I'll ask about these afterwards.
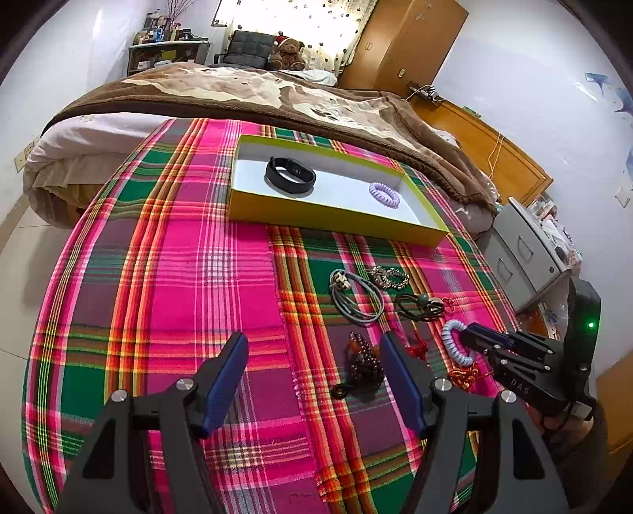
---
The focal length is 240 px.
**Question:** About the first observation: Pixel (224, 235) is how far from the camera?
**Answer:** about 20.2 cm

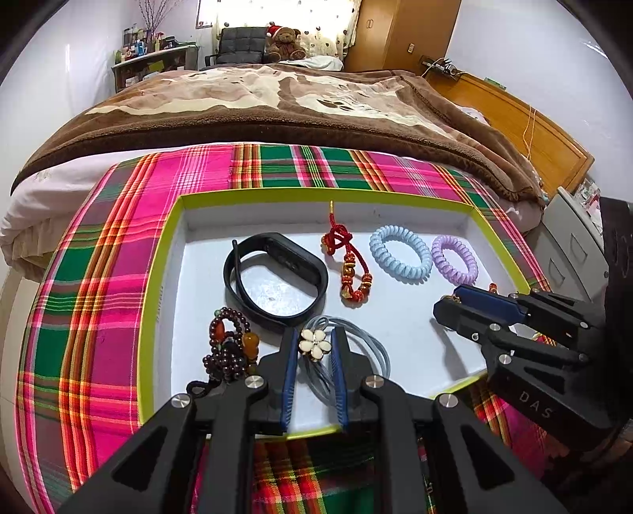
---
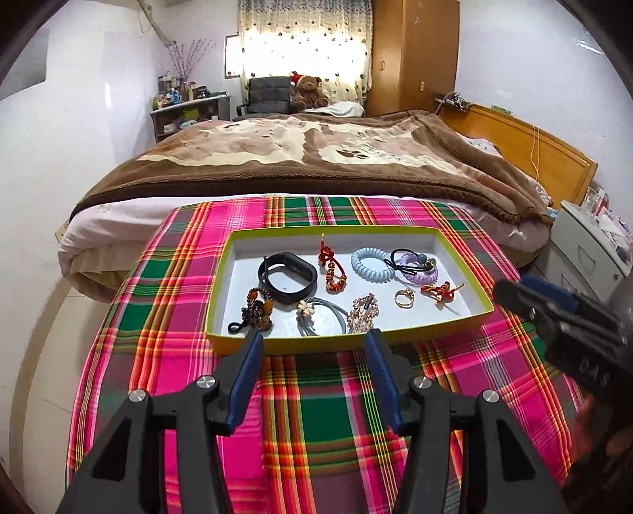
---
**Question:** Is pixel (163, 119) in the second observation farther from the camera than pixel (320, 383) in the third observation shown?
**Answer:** yes

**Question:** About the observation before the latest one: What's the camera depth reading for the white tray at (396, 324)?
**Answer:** about 14.8 cm

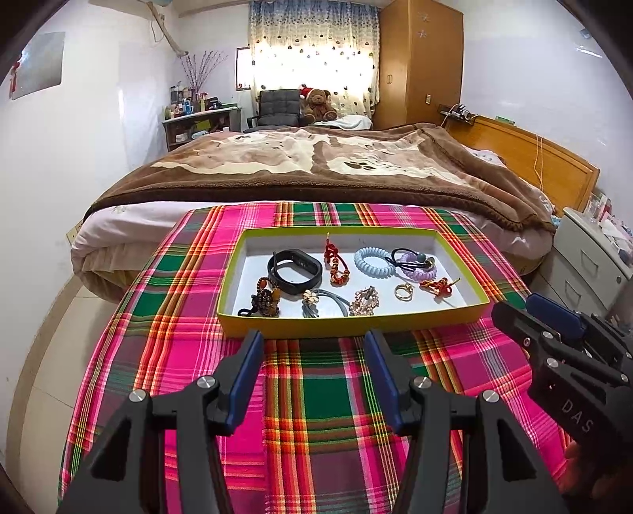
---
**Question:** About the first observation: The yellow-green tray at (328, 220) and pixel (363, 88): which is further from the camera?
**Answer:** pixel (363, 88)

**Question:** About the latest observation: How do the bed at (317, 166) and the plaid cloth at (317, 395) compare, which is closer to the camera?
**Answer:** the plaid cloth

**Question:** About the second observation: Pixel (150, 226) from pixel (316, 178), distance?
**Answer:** about 16.6 cm

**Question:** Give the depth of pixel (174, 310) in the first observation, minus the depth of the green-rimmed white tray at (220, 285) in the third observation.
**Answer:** -8.3 cm

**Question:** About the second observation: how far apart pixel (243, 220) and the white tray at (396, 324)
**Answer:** about 13.0 cm

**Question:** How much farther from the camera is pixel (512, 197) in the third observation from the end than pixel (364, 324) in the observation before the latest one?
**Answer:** 29.8 cm

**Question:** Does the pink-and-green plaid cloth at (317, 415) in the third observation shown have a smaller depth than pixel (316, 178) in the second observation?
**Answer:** yes

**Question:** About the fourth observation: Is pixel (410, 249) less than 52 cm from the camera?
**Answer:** yes

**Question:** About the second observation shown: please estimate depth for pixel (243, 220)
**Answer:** about 17.3 cm

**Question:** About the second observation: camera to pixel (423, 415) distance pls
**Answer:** about 6.3 cm

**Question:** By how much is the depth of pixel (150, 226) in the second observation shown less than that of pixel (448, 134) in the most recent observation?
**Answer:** 120.9 cm

